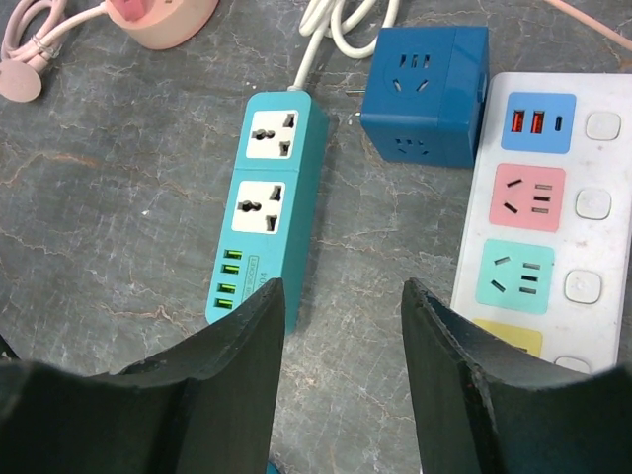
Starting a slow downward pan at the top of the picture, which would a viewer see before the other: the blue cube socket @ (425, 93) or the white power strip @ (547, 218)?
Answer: The blue cube socket.
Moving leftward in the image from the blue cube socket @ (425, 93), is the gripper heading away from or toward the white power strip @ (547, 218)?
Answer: Away from.
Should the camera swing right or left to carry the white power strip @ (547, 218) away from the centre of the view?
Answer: Left.
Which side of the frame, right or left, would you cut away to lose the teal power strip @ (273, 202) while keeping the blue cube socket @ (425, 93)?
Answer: Left.
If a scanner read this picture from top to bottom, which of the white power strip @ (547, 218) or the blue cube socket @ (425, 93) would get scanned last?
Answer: The white power strip.
